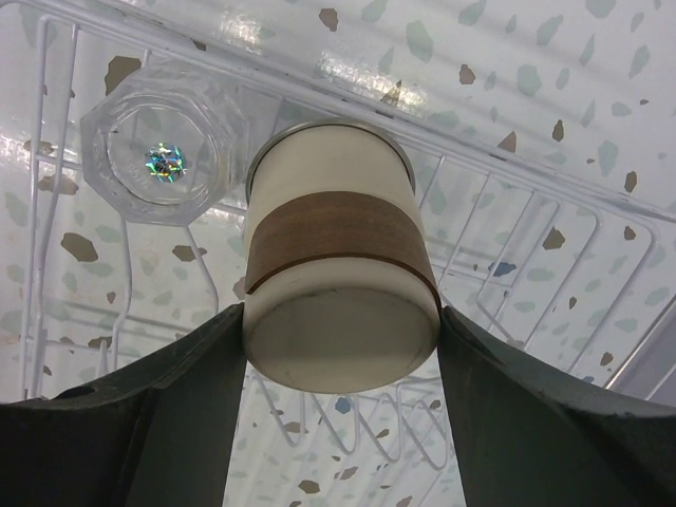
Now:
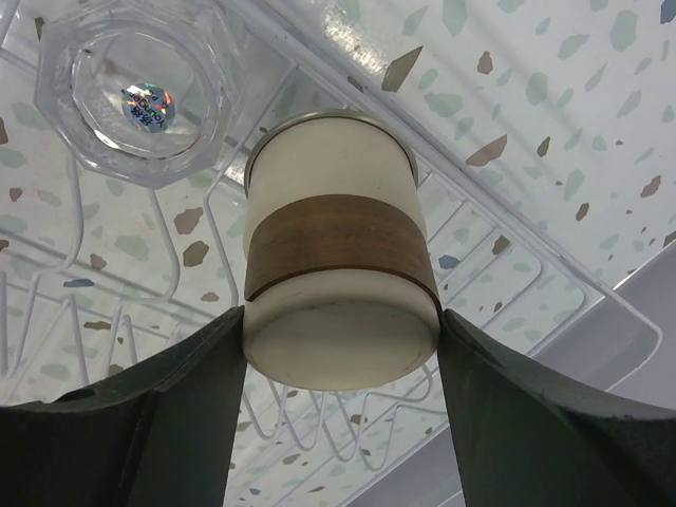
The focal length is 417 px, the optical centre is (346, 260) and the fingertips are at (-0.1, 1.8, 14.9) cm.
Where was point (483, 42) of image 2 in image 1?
[456, 58]
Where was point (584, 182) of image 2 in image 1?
[619, 151]
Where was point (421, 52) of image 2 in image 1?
[402, 85]
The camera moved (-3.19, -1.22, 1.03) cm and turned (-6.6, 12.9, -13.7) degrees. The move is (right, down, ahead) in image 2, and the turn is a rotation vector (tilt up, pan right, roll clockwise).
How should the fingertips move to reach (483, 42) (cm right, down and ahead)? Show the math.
Match in image 1: (456, 58)
Lens distortion: small
Without the rotation = (456, 58) rotated by (6.6, -12.9, 13.7) degrees = (415, 29)
Parallax in x = 415 - 483 = -68 px
Pixels from centre = 415 - 346 = 69 px
Depth = (focal length * move right - pixels from centre * move ahead) / parallax = (417 * (-3.19) - 69 * 1.03) / (-68) = (-1330.23 - 71.07) / (-68) = -1401.3 / (-68) = 20.6 cm
Right of the camera = (x - centre x) * depth / focal length = (483 - 346) * 20.6 / 417 = 6.8 cm
Down from the camera = (y - centre y) * depth / focal length = (42 - 260) * 20.6 / 417 = -10.8 cm
From the fingertips = (right, down, depth) - fingertips = (6.8, -10.8, 20.6) - (-0.1, 1.8, 14.9) = (6.9, -12.6, 5.7) cm
Is that point where the fingertips would close? no
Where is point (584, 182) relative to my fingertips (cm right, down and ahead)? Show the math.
Match in image 1: (619, 151)
Lens distortion: small
Without the rotation = (619, 151) rotated by (6.6, -12.9, 13.7) degrees = (527, 166)
Parallax in x = 527 - 584 = -57 px
Pixels from centre = 527 - 346 = 181 px
Depth = (focal length * move right - pixels from centre * move ahead) / parallax = (417 * (-3.19) - 181 * 1.03) / (-57) = (-1330.23 - 186.43) / (-57) = -1516.66 / (-57) = 26.6 cm
Right of the camera: about 15.3 cm
Down from the camera: about -5.0 cm
From the fingertips = (right, down, depth) - fingertips = (15.3, -5.0, 26.6) - (-0.1, 1.8, 14.9) = (15.4, -6.8, 11.7) cm
Is that point where the fingertips would close? no
